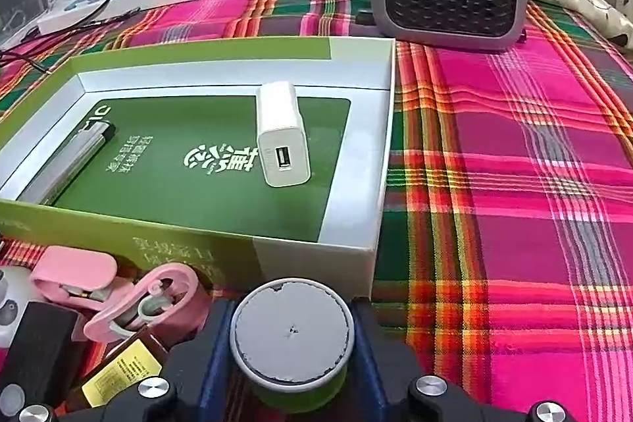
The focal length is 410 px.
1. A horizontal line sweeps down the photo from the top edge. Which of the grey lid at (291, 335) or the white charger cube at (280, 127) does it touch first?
the white charger cube
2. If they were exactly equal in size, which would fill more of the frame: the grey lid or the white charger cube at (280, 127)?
the grey lid
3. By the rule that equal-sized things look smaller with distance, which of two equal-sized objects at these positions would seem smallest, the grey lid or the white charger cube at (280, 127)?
the white charger cube
